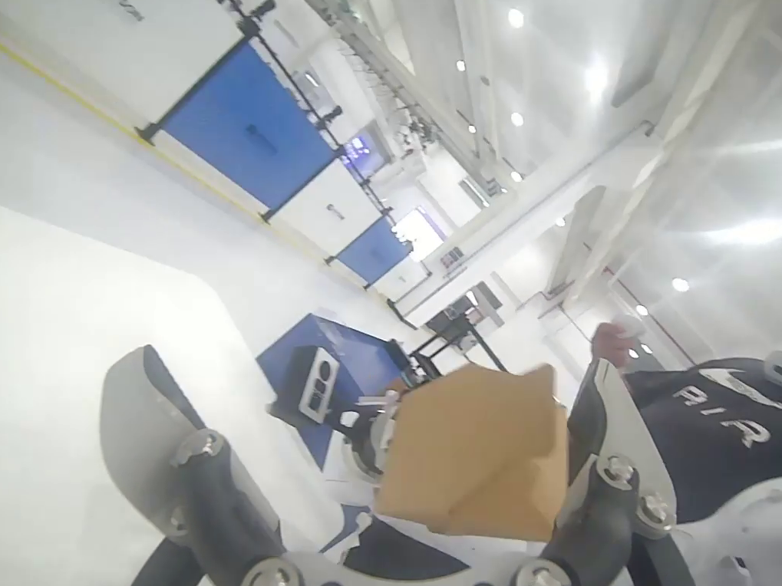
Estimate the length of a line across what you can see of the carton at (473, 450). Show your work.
Real span: about 9.2 cm
Edge pixels: (468, 536), (479, 366)
Span in pixels = sqrt((479 - 468)^2 + (536 - 366)^2) = 170 px
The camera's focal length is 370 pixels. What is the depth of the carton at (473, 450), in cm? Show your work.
Distance = focal length * real span / span in pixels = 370 * 9.2 / 170 = 20.0 cm
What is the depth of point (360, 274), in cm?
579.8
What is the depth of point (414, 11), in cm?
524.9
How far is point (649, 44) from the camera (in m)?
4.18
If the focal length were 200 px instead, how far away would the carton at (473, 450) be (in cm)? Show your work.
Distance = focal length * real span / span in pixels = 200 * 9.2 / 170 = 10.8 cm
